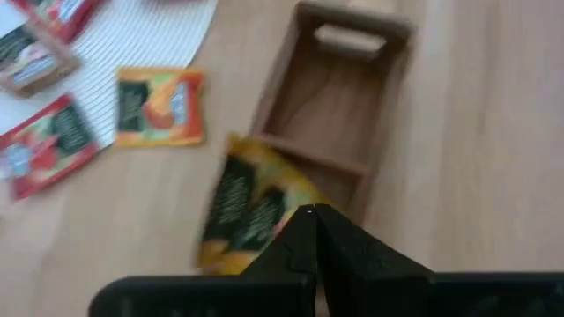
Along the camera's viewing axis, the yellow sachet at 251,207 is 16.2 centimeters out.
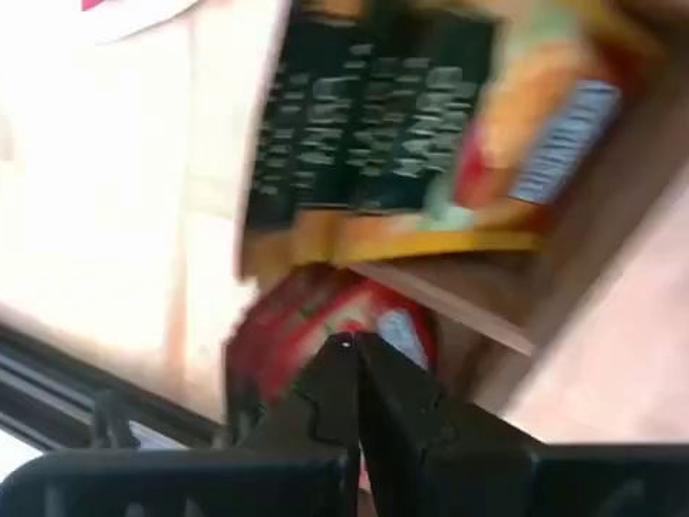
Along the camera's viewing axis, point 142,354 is 24.4 centimeters out.
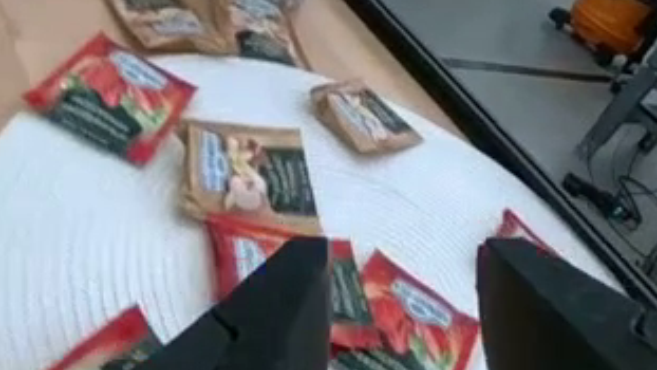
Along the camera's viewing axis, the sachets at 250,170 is 33.9 centimeters out.
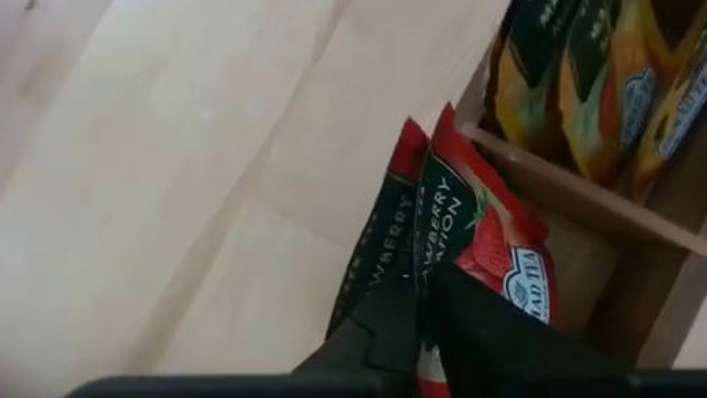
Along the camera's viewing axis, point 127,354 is 16.6 centimeters out.
